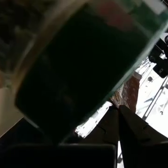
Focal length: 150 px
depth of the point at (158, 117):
2756 millimetres
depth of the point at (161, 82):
2947 millimetres
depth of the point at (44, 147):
37 millimetres
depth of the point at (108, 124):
74 millimetres
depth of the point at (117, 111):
92 millimetres
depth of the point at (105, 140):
60 millimetres
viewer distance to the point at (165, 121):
2604 millimetres
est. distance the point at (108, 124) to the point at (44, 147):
43 millimetres
